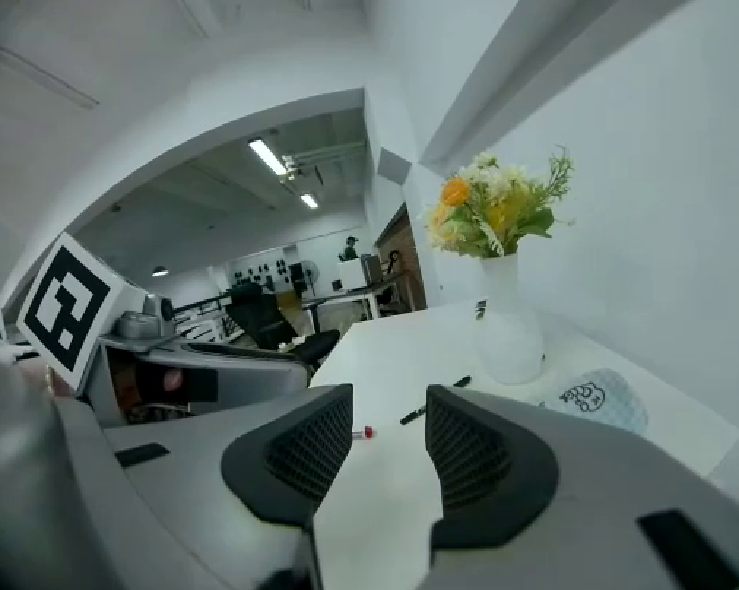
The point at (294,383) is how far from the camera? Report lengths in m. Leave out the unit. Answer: 0.143
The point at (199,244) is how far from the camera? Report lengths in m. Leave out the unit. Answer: 4.404
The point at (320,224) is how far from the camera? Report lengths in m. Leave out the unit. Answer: 4.513
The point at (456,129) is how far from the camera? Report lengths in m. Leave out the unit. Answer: 0.750
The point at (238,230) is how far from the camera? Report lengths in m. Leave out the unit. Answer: 4.425
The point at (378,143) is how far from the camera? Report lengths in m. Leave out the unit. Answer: 1.121
